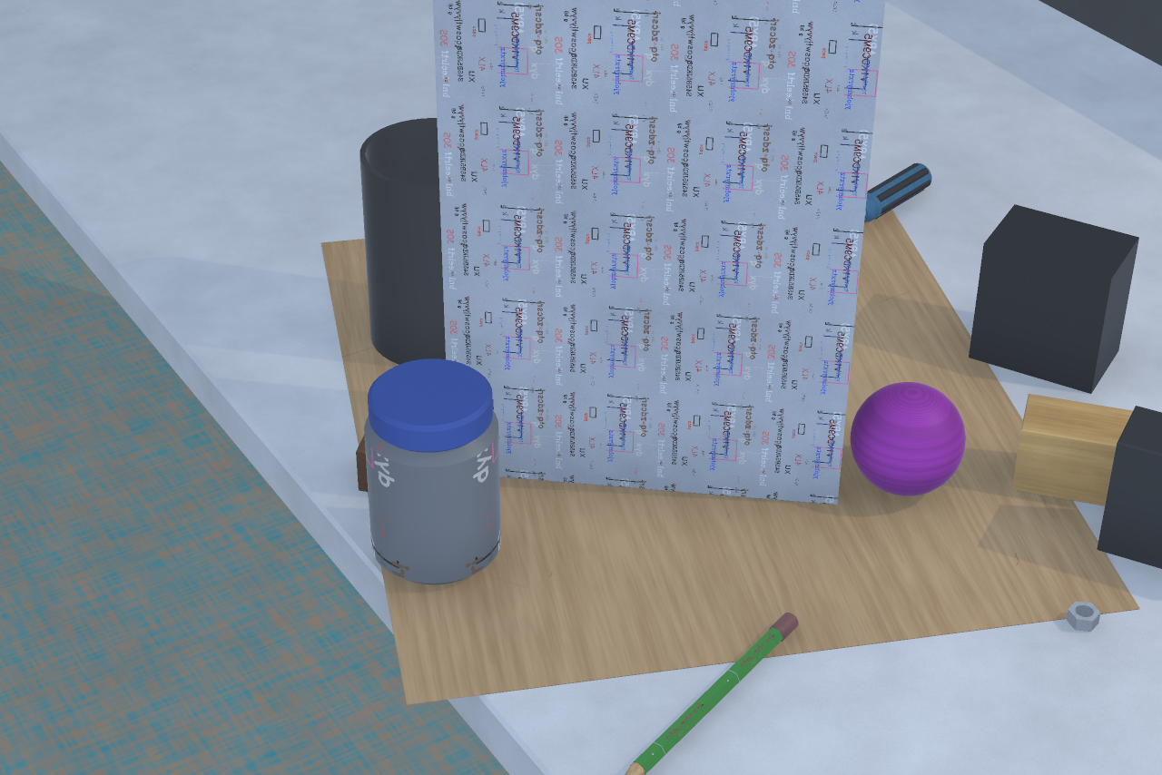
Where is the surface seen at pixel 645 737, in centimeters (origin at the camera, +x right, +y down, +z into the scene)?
(2.8, 15.2, 93.1)

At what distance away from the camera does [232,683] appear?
2.041 metres

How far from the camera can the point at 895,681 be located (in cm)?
96.0

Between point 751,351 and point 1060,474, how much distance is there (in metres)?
0.174

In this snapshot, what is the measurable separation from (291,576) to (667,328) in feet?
4.010

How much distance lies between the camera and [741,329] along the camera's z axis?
1.011m

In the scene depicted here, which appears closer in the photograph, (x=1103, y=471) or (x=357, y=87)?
(x=1103, y=471)

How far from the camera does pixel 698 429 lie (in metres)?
1.048

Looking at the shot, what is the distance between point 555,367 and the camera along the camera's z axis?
1038 mm

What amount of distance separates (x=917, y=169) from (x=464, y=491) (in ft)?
1.505

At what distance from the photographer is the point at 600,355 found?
1030 millimetres

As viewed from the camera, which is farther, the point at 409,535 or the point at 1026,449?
the point at 1026,449

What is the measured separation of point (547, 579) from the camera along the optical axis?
1.016 metres

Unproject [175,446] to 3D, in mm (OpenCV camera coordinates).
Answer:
(-446, 65, 2350)

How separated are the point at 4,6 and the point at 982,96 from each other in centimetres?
69.3

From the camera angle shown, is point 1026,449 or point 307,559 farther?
point 307,559

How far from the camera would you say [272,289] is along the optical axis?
122.5 centimetres
